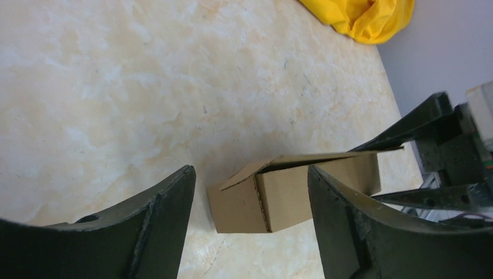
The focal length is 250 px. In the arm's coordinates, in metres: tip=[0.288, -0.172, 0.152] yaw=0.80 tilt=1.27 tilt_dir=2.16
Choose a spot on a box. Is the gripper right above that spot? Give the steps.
Box: at (259, 200)
Where the gripper would land: (171, 195)
Offset right in the picture ≈ 0.042 m
Offset up in the picture ≈ -0.010 m
Picture right, in the arm's axes = (cos(yaw), sin(yaw)) = (cos(0.80), sin(0.80)) = (0.697, 0.717)
Picture up, in the arm's axes = (-sin(yaw), cos(yaw)) = (-0.717, 0.697)
Move = offset right × picture right + offset up × picture up = 0.042 × (0.697, 0.717) + (-0.010) × (-0.717, 0.697) = (0.036, 0.023) m
Goal = tip + move = (0.288, -0.172) + (0.036, 0.023) = (0.324, -0.149) m
Length of the move = √(0.036² + 0.023²) = 0.043 m
Lined up (within 0.02 m)? 0.043 ≥ 0.02, so no
